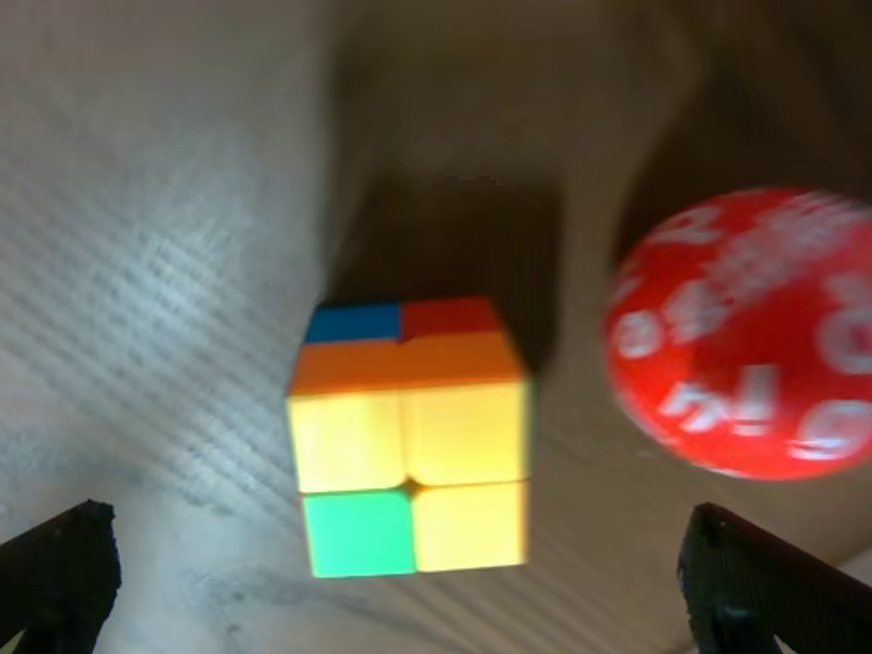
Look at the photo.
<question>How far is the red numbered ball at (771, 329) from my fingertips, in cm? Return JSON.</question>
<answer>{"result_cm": 8.0}</answer>
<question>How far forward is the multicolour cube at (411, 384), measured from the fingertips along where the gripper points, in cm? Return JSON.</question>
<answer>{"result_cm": 3.3}</answer>
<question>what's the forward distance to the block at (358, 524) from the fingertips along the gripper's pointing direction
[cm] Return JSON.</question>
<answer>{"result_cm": 2.9}</answer>
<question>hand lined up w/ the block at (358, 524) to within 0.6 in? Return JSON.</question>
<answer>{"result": false}</answer>
